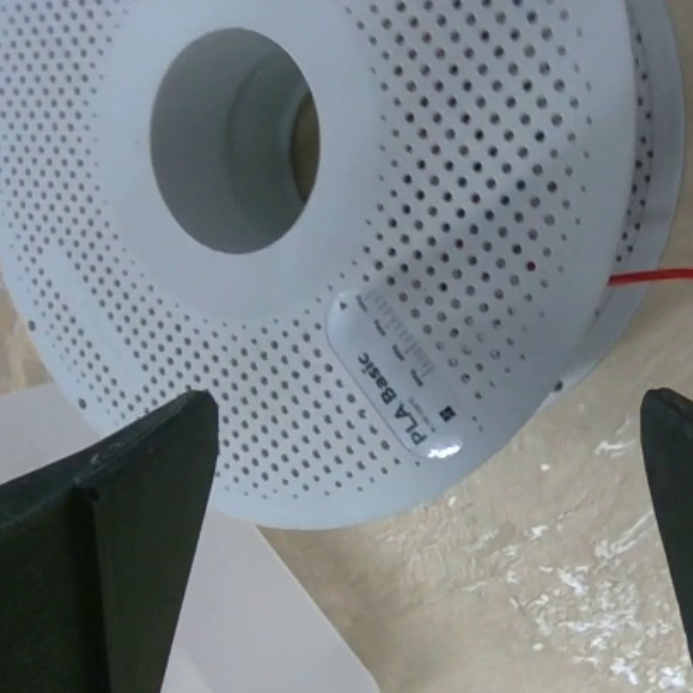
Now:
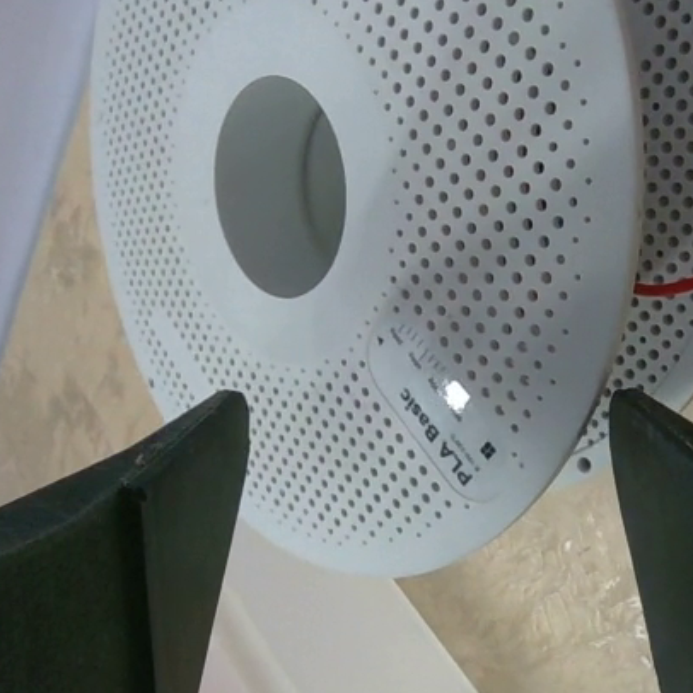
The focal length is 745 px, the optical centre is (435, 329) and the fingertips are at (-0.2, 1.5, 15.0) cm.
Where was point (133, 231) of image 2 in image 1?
[28, 159]
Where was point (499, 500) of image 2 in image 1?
[452, 460]
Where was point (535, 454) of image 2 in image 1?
[495, 420]
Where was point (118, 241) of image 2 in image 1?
[3, 167]
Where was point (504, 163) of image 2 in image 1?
[502, 158]
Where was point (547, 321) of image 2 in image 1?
[525, 304]
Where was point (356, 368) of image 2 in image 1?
[311, 329]
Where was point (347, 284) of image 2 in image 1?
[309, 248]
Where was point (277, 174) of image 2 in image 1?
[210, 121]
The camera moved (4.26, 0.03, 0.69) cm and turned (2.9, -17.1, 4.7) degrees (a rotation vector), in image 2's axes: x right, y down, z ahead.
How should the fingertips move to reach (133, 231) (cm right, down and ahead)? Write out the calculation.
In image 1: (28, 159)
Lens distortion: small
Corrected for the turn = (28, 159) rotated by (-2.9, 17.1, -4.7) degrees = (276, 236)
Disparity in x = 276 - 133 = 143 px
Pixels from centre = 276 - 435 = -159 px
Depth = (focal length * move right - pixels from centre * move ahead) / disparity = (745 * 4.26 - (-159) * 0.69) / 143 = (3173.7 - (-109.71)) / 143 = 3283.41 / 143 = 23.0 cm
Right of the camera = (x - centre x) * depth / focal length = (133 - 435) * 23.0 / 745 = -9.3 cm
Down from the camera = (y - centre y) * depth / focal length = (231 - 329) * 23.0 / 745 = -3.0 cm
Offset = (right, down, depth) - fingertips = (-9.3, -3.0, 23.0) - (-0.2, 1.5, 15.0) = (-9.1, -4.5, 8.0) cm
Is that point where the fingertips would close? no
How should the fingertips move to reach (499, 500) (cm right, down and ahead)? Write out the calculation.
In image 1: (452, 460)
Lens distortion: small
Corrected for the turn = (452, 460) rotated by (-2.9, 17.1, -4.7) degrees = (698, 496)
Disparity in x = 698 - 499 = 199 px
Pixels from centre = 698 - 435 = 263 px
Depth = (focal length * move right - pixels from centre * move ahead) / disparity = (745 * 4.26 - 263 * 0.69) / 199 = (3173.7 - 181.47) / 199 = 2992.23 / 199 = 15.0 cm
Right of the camera = (x - centre x) * depth / focal length = (499 - 435) * 15.0 / 745 = 1.3 cm
Down from the camera = (y - centre y) * depth / focal length = (500 - 329) * 15.0 / 745 = 3.4 cm
Offset = (right, down, depth) - fingertips = (1.3, 3.4, 15.0) - (-0.2, 1.5, 15.0) = (1.5, 1.9, 0.0) cm
Is that point where the fingertips would close? maybe
